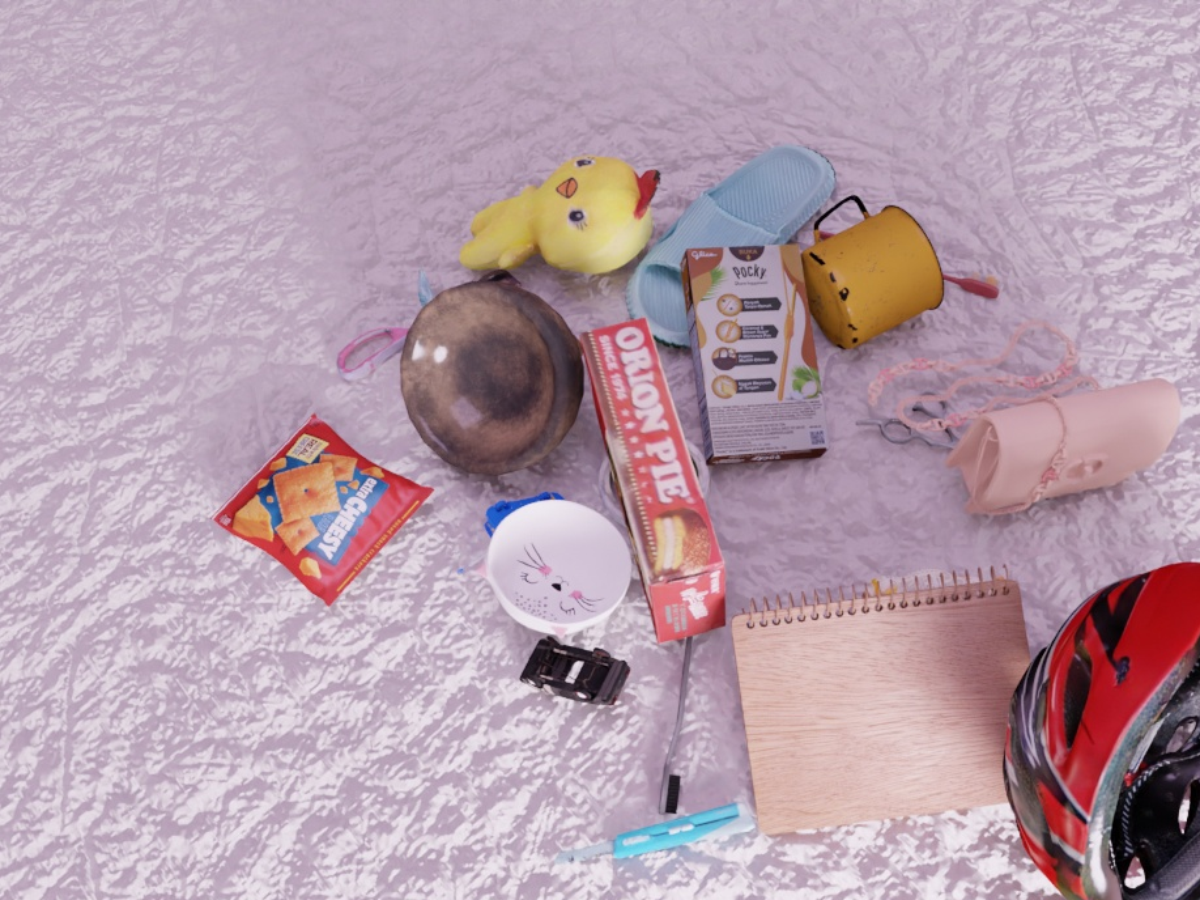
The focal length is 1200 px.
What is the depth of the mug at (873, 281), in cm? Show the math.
Endpoints: (807, 300), (930, 240)
Actual size ≈ 12.1 cm
Size in the image = sqrt((930 - 807)^2 + (300 - 240)^2) = 137 px
Distance = focal length * actual size / size in the image = 1200 * 12.1 / 137 = 106.0 cm
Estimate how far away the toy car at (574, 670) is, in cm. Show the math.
Endpoints: (528, 658), (625, 683)
Actual size ≈ 7.7 cm
Size in the image = sqrt((625 - 528)^2 + (683 - 658)^2) = 100 px
Distance = focal length * actual size / size in the image = 1200 * 7.7 / 100 = 92.4 cm
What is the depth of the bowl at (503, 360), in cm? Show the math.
Endpoints: (492, 273), (492, 475)
Actual size ≈ 17.2 cm
Size in the image = 475 - 273 = 202 px
Distance = focal length * actual size / size in the image = 1200 * 17.2 / 202 = 102.2 cm
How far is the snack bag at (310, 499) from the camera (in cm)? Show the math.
Endpoints: (408, 479), (307, 590)
Actual size ≈ 12.8 cm
Size in the image = sqrt((408 - 307)^2 + (590 - 479)^2) = 150 px
Distance = focal length * actual size / size in the image = 1200 * 12.8 / 150 = 102.4 cm
